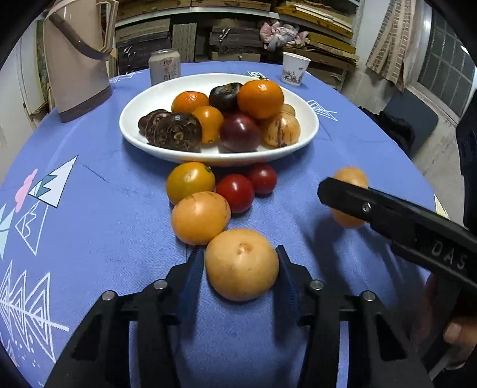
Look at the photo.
From the image, the width of the plain yellow fruit near [242, 266] is estimated at 0.043m.
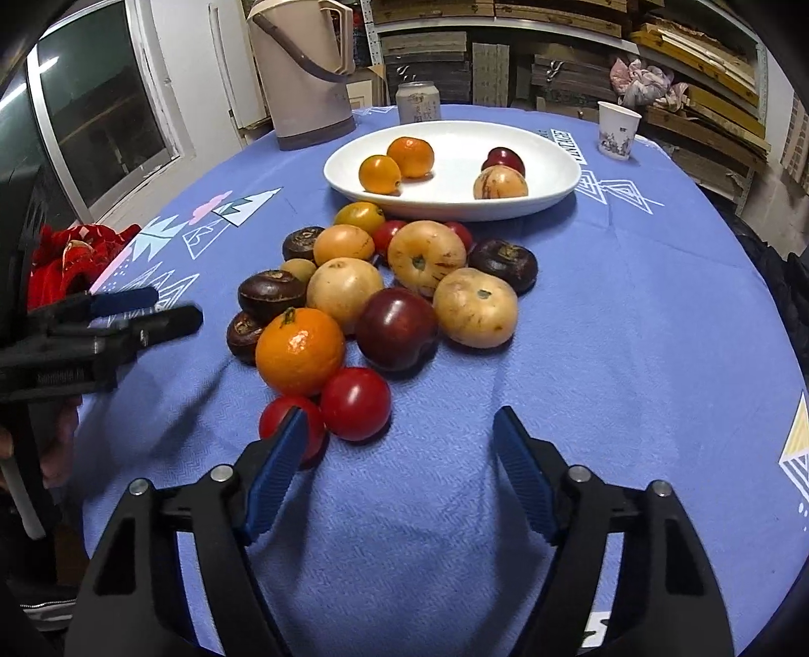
From the image, the width of the red tomato near [355, 400] is estimated at 0.030m.
